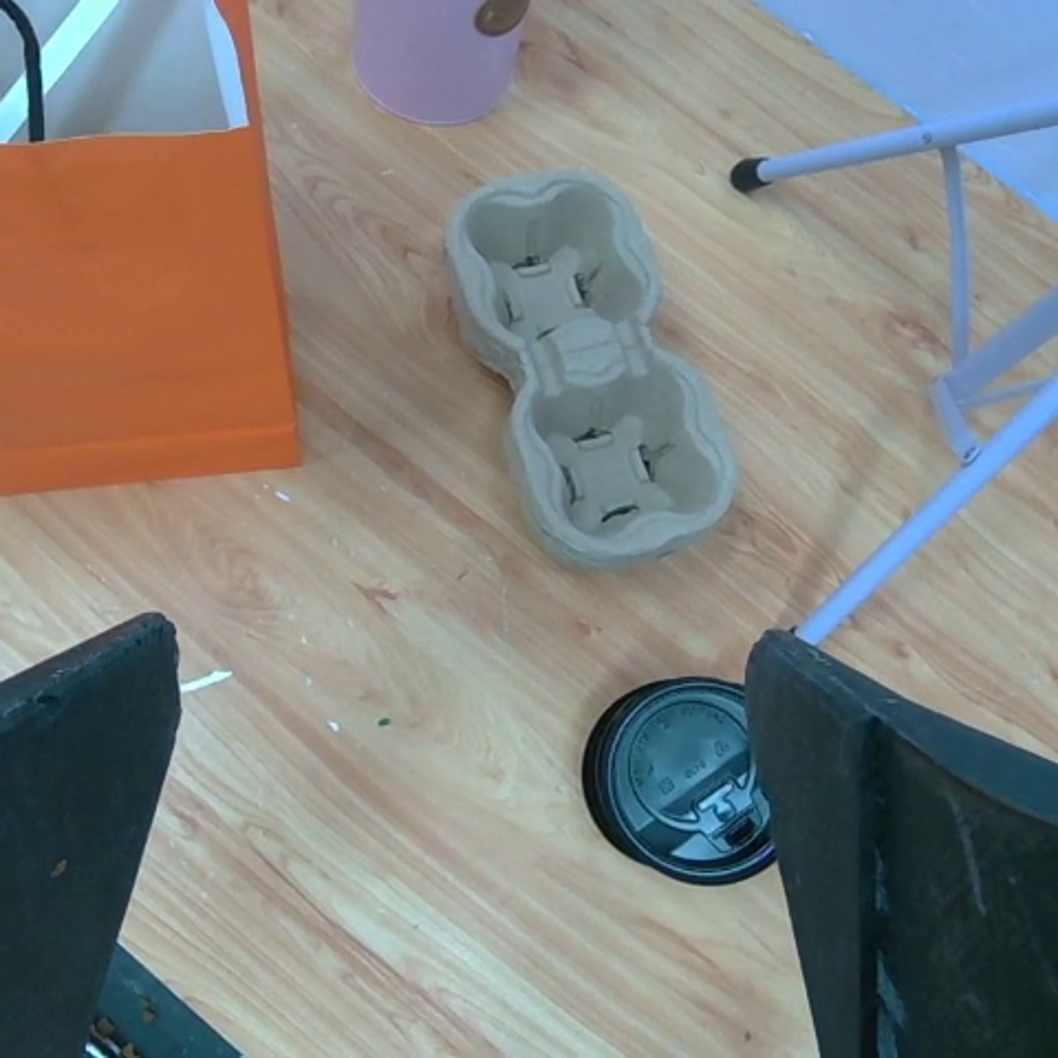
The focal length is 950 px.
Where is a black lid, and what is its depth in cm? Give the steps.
Position in the image: (673, 783)
Opposite edges: (650, 683), (695, 883)
Size in the image = sqrt((695 - 650)^2 + (883 - 683)^2) = 205 px
Physical size ≈ 9.1 cm
Distance = focal length * physical size / size in the image = 950 * 9.1 / 205 = 42.2 cm
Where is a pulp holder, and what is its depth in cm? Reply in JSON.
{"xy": [620, 457], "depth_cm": 51.2}
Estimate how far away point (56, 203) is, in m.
0.278
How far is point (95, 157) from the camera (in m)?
0.263
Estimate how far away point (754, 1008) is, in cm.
46.6
